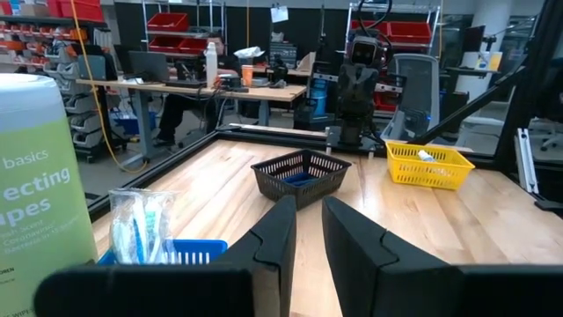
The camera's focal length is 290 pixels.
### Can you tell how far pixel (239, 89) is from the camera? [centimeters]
225.2

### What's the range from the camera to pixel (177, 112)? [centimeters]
280.2

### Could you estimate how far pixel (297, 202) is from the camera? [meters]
0.448

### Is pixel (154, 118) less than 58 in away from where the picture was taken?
no

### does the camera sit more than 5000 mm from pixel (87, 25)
no

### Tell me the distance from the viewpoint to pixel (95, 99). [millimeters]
2630

